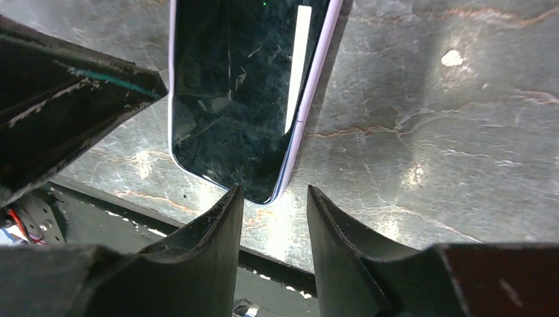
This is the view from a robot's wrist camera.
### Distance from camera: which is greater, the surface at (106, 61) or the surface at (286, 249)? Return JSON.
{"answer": "surface at (286, 249)"}

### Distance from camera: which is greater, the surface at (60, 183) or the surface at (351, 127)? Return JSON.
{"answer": "surface at (60, 183)"}

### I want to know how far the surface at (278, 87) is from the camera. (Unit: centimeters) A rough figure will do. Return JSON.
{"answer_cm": 13}

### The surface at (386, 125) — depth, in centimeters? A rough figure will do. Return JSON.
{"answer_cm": 13}

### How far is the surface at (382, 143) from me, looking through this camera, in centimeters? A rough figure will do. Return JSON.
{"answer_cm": 14}

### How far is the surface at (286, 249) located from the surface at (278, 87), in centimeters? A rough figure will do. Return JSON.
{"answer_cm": 12}

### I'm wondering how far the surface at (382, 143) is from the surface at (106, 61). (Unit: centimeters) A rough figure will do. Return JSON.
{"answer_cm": 13}

